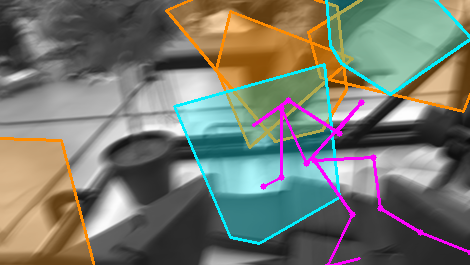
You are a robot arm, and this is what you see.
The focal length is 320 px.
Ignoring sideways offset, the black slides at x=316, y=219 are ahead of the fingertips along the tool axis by 21.6cm.
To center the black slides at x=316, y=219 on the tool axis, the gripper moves 4.3cm right and 16.4cm down.
